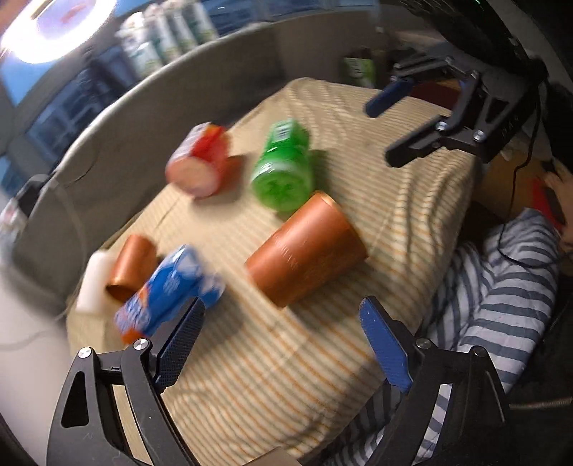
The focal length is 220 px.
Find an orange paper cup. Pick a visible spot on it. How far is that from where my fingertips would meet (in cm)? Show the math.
Where the fingertips would meet: pixel (282, 295), depth ≈ 13.1 cm
Orange paper cup: pixel (306, 252), depth ≈ 15.7 cm
Forward = object depth - fingertip depth = 15.7 - 13.1 = 2.6 cm
Right of the fingertips ≈ 1.7 cm
Down from the fingertips ≈ -2.4 cm
Straight-line distance = sqrt(forward^2 + right^2 + down^2) = sqrt(2.6^2 + 1.7^2 + (-2.4)^2) = 3.9 cm
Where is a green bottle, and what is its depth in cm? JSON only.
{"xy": [282, 168], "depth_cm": 20.4}
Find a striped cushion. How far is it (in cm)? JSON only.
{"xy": [411, 200], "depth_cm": 21.1}
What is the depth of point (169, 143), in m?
0.387
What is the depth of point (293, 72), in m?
0.495
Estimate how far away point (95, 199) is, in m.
0.315
